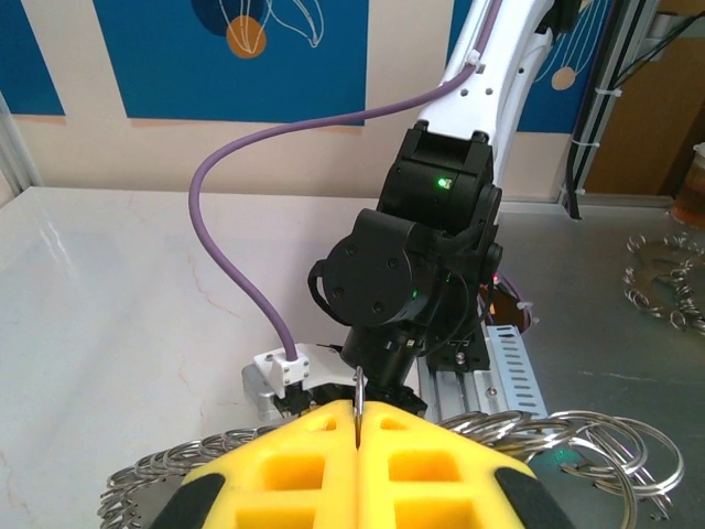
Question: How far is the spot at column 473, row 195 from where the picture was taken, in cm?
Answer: I'd estimate 28.6 centimeters.

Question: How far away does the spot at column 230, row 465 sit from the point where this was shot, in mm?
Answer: About 68 millimeters.

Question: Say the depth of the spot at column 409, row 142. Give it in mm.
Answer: 314 millimeters from the camera.

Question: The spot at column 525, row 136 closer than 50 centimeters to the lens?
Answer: no

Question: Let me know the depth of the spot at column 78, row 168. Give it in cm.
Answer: That's 82.1 centimeters.

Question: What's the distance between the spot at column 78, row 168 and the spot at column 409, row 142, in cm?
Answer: Roughly 76.6 centimeters.

